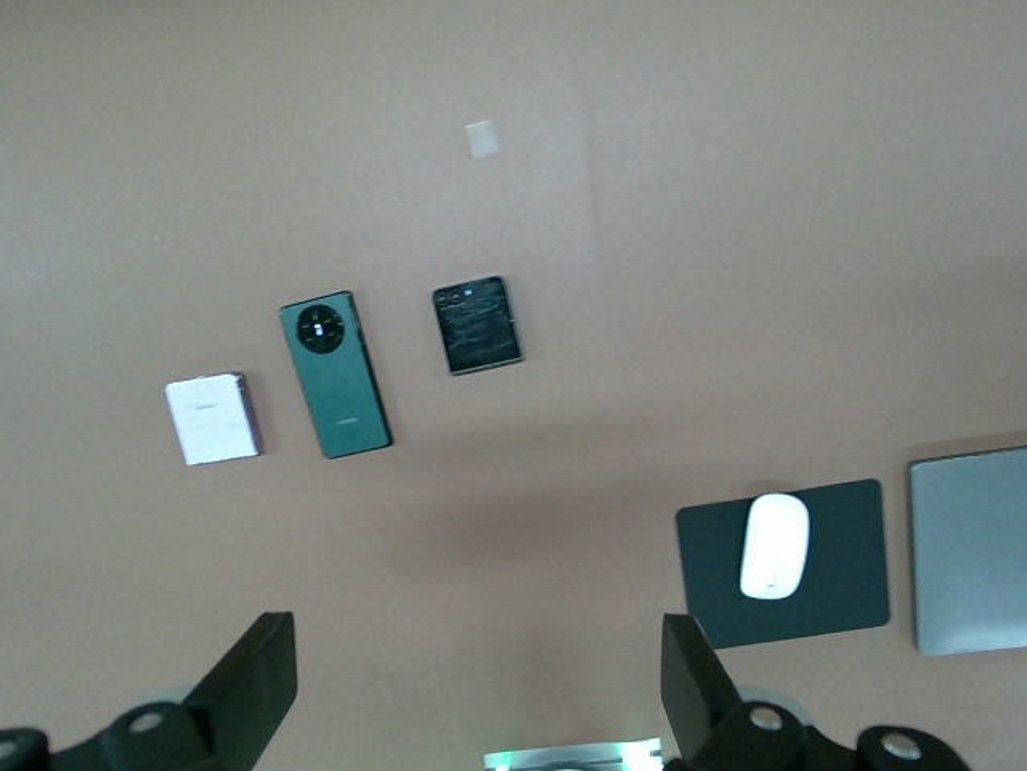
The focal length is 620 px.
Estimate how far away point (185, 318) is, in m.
0.610
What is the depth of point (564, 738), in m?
0.686
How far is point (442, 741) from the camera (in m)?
0.692
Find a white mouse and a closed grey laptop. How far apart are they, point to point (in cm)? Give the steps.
White mouse: pixel (775, 545), depth ≈ 61.5 cm
Closed grey laptop: pixel (970, 551), depth ≈ 62.1 cm
Offset in the image plane ≈ 20.0 cm
Depth offset = 62.1 − 61.5 = 0.6 cm
Distance = √(offset in the image plane² + depth offset²) = √(20.0² + 0.6²) = 20.0 cm
